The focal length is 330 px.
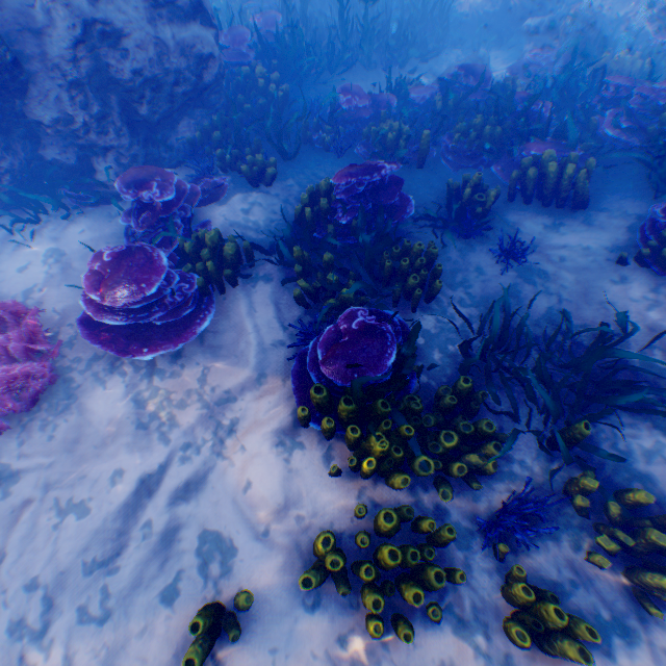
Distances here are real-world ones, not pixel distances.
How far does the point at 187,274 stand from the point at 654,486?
5.80 m

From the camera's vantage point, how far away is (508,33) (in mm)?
11984

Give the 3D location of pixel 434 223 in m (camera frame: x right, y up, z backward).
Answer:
(1.77, 1.91, -5.79)

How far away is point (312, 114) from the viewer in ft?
27.7

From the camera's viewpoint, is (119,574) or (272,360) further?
(272,360)

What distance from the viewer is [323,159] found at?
713 cm

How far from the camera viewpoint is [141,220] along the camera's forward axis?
4914 millimetres

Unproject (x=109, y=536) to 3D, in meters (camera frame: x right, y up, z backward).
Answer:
(-2.17, -1.98, -3.24)

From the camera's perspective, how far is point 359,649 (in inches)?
110

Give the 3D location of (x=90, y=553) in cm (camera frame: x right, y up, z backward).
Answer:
(-231, -209, -317)

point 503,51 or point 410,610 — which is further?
point 503,51

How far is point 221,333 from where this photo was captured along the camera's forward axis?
4.59m

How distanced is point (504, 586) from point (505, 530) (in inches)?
17.4

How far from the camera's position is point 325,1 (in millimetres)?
11844

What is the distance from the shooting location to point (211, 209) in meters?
6.09

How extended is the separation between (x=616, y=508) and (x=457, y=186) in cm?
502

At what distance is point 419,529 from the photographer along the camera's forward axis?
9.75 ft

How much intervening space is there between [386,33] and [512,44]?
5.63 m

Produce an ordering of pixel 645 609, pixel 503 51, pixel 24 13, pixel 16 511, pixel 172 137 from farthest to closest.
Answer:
pixel 503 51, pixel 172 137, pixel 24 13, pixel 16 511, pixel 645 609

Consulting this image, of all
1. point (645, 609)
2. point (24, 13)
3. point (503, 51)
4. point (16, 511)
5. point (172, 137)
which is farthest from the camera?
point (503, 51)

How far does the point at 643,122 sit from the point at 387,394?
6766 millimetres

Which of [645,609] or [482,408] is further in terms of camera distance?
[482,408]

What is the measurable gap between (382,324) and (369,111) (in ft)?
21.0
